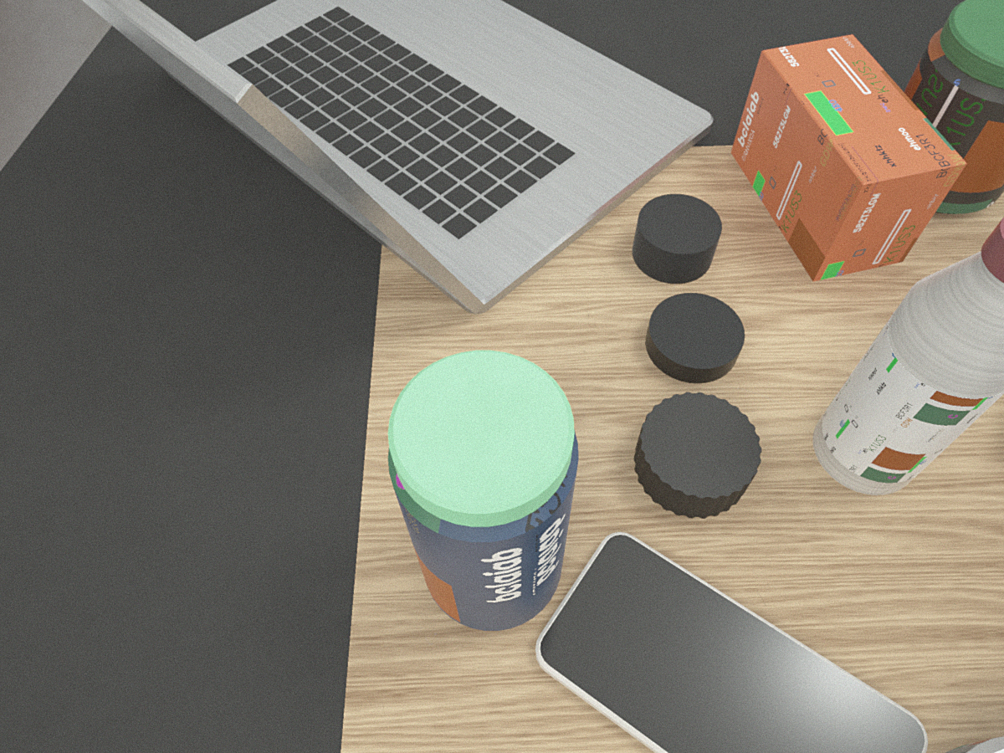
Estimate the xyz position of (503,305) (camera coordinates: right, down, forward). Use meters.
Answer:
(0.001, -0.044, 0.453)

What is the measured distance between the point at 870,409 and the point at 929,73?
236 mm

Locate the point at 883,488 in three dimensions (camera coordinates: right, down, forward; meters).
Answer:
(0.194, 0.057, 0.374)

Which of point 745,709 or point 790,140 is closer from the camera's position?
point 745,709

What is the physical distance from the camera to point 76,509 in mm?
386

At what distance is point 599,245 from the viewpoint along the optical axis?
18.86 inches

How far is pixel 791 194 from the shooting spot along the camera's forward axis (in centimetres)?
46.0

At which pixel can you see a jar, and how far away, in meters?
[485,484], 0.234 meters

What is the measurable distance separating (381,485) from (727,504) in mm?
179

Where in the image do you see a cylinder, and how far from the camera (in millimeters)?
(676, 238), 444 millimeters

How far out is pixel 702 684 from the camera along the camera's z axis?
325 millimetres

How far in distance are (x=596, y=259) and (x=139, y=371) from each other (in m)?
0.286

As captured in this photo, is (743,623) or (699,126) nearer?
(743,623)

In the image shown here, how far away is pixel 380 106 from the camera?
1.771 ft

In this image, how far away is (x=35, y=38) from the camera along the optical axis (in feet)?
5.686

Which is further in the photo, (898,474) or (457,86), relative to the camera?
(457,86)

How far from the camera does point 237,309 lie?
0.456 meters

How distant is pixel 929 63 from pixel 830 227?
11.8 cm

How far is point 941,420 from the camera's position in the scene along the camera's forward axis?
0.316 m
